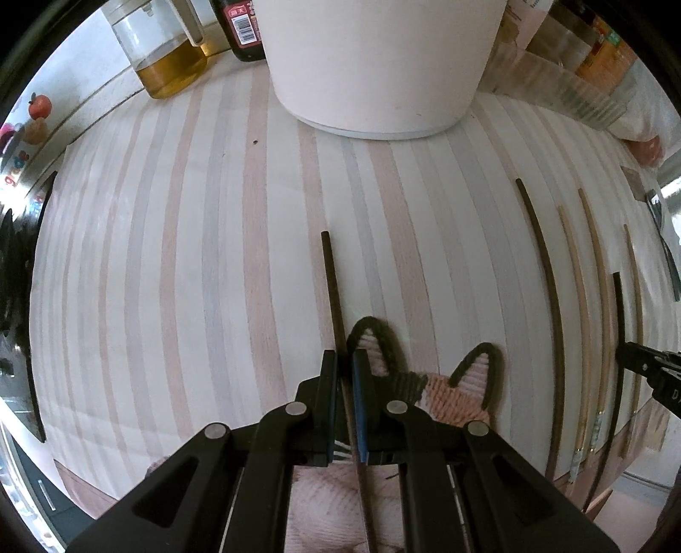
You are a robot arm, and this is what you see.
The surface at [508, 210] is how far from the camera in inches? Number only.
Answer: 5.7
For the log: distance between the surface at [508, 210] and the surface at [505, 351] in inches? Number only.
Answer: 3.6
In this picture, how far from the camera is the surface at [339, 217] in inches? Number only.
Answer: 5.7
How far into the scene is the surface at [505, 351], counting from the camera in inches? Number only.
Answer: 5.1
Tell me the distance between the camera and the surface at [188, 117]. [inches] Number only.
Answer: 6.5
Looking at this photo, is the surface at [419, 400] farther from the camera than the surface at [490, 178]?
Answer: no
In this image, is the surface at [351, 313] over 10 inches away from the camera?
Answer: no
Distance from the surface at [351, 313] to the surface at [490, 178] in inches? Number only.
Answer: 5.2
